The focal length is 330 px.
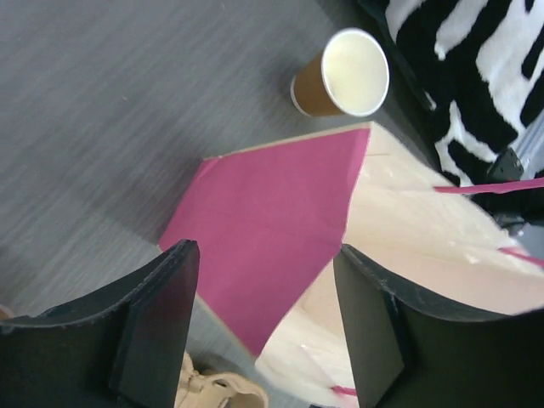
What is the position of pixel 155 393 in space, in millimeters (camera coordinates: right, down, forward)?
(-33, 53, 93)

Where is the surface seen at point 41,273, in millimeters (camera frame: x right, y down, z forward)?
(-223, 65, 318)

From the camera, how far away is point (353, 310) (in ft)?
0.375

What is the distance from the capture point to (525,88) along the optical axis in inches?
16.08

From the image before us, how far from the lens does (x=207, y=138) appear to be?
0.380 metres

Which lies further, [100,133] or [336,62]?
[336,62]

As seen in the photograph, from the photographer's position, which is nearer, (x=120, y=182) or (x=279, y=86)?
(x=120, y=182)

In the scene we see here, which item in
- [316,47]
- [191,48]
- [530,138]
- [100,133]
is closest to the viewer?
[100,133]

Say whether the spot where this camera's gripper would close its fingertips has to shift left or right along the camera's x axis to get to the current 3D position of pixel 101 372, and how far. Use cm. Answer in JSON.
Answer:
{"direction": "left", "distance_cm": 3.0}

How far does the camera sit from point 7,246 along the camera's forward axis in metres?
0.306

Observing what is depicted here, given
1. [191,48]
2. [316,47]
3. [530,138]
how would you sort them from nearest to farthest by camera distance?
1. [191,48]
2. [316,47]
3. [530,138]

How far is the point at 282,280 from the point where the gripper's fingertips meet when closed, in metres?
0.018

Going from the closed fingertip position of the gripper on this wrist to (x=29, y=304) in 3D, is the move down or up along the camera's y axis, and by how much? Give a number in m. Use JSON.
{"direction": "down", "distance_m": 0.076}

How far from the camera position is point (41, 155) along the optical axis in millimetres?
312

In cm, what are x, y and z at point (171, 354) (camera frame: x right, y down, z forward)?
(-3.3, 4.8, 10.8)

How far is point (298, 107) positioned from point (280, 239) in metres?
0.288

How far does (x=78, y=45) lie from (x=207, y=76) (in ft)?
0.419

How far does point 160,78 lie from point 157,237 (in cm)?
17.0

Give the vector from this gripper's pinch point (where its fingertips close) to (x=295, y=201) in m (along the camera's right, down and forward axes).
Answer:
(0.015, -0.020, 0.024)

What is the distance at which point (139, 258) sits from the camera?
1.169 feet

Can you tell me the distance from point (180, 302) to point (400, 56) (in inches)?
16.47

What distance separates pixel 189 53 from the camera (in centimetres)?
36.4

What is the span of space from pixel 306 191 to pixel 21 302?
0.309 meters

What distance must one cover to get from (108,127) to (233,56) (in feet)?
0.527

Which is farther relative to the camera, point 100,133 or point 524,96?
point 524,96

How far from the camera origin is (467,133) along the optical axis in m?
0.449

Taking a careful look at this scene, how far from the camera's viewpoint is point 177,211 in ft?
1.191
